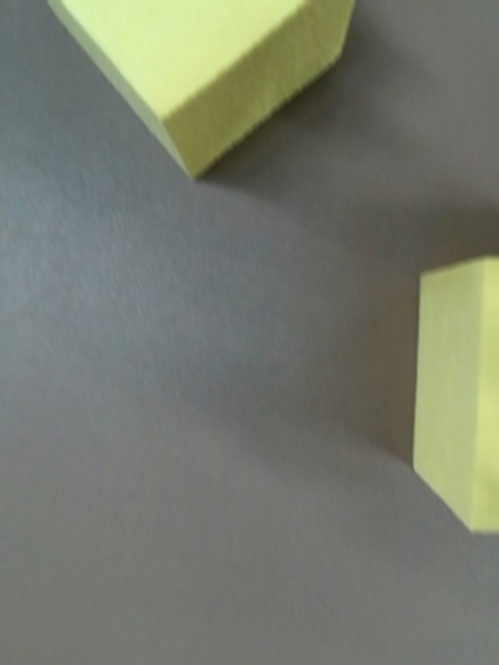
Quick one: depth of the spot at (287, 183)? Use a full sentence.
The estimated depth of the spot at (287, 183) from the camera is 196 mm.
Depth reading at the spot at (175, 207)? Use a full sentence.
Looking through the camera, the spot at (175, 207) is about 197 mm away.
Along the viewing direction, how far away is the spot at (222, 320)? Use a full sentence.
The spot at (222, 320) has a depth from the camera of 198 mm.
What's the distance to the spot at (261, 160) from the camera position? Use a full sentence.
From the lens, the spot at (261, 160) is about 196 mm away.
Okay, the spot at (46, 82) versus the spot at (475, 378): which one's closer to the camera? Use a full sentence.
Of the spot at (46, 82) and the spot at (475, 378), the camera is closer to the spot at (475, 378).
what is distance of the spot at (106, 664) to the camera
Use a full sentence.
As far as I can tell, the spot at (106, 664) is 201 mm from the camera.
